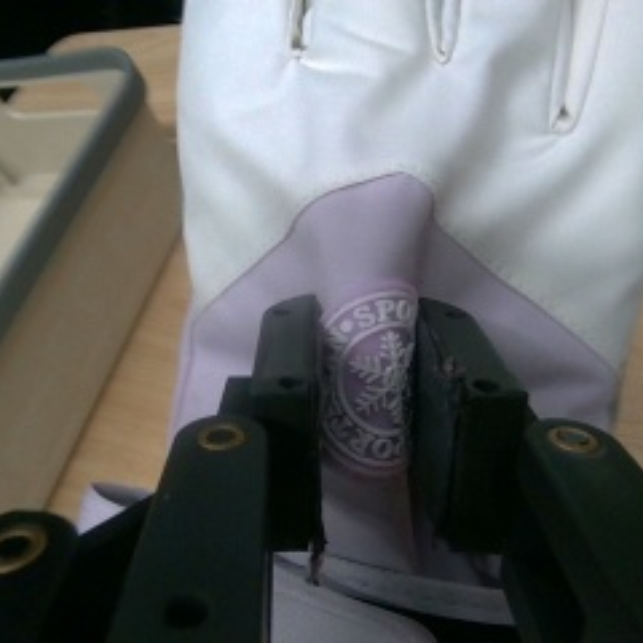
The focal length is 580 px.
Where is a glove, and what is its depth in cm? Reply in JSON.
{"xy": [430, 143], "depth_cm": 10.4}
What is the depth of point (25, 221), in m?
0.392
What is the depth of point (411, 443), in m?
0.095
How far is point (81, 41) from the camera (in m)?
0.507
